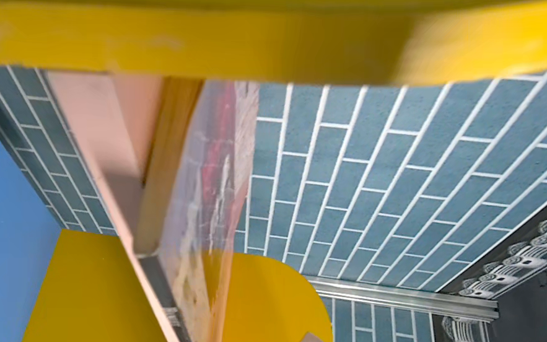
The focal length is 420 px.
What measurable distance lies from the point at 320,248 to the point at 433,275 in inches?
8.92

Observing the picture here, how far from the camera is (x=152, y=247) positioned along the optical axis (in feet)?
0.275

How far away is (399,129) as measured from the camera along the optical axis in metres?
0.543

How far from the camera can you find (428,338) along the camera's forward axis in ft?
2.982

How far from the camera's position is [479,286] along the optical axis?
0.886 meters

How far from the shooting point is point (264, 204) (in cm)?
69.8

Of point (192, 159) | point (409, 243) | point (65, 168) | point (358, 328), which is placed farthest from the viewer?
point (358, 328)

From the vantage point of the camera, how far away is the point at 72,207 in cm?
75.7

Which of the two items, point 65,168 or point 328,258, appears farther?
point 328,258

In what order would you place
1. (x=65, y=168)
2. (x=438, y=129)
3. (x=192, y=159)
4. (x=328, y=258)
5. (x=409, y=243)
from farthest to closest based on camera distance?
(x=328, y=258) > (x=409, y=243) > (x=65, y=168) > (x=438, y=129) > (x=192, y=159)

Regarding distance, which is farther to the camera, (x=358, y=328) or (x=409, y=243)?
(x=358, y=328)

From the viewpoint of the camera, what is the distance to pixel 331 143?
56.7 centimetres

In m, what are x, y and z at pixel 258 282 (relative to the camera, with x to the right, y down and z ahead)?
(-0.024, 0.137, 0.533)

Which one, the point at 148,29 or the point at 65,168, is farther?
the point at 65,168

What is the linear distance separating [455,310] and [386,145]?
0.514 meters

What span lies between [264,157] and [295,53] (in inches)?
21.12

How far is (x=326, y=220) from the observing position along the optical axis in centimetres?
73.0

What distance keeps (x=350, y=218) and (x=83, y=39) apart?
0.682 metres

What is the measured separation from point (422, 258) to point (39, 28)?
0.829 metres

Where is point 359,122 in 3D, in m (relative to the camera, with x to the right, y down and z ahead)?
(0.096, -0.051, 0.534)

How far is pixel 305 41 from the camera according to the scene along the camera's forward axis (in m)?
0.061

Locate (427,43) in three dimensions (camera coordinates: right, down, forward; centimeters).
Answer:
(2.0, -1.6, 6.2)

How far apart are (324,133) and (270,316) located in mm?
225
